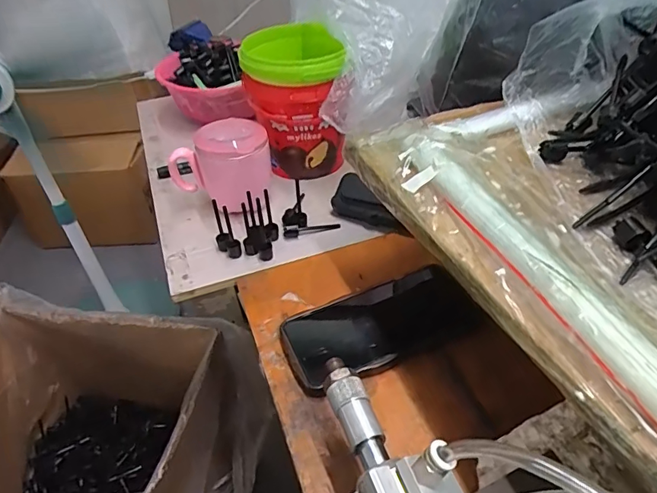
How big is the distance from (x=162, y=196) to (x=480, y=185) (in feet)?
1.379

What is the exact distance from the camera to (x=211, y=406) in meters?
0.761

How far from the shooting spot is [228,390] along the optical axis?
767 millimetres

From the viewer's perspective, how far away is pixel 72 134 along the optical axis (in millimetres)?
1592

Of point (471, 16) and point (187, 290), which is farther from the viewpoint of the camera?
point (187, 290)

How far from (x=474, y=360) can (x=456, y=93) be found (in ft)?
0.876

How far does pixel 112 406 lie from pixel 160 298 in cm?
45.4

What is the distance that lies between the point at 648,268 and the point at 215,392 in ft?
2.144

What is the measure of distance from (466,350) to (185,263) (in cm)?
29.6

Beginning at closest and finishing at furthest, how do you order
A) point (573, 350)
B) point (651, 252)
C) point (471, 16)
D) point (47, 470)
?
point (573, 350) → point (651, 252) → point (471, 16) → point (47, 470)

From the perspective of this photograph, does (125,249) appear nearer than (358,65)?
No

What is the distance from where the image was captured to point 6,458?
97.1 centimetres

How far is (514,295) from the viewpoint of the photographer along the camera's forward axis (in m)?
0.250

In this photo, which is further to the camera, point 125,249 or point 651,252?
point 125,249

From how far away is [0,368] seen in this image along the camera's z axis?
0.863 m

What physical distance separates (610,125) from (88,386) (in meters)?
1.067

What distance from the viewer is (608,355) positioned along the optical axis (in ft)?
0.686

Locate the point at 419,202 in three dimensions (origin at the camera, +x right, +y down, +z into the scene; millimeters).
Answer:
(62, -30, 322)

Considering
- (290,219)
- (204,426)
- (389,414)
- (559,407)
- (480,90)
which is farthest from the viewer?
(204,426)

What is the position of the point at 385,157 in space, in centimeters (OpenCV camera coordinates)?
(4.4, -6.9, 36.4)

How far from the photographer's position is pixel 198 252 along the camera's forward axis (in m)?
0.509

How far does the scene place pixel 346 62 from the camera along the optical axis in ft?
1.645

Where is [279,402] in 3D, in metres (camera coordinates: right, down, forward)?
(-0.038, 0.121, 0.368)
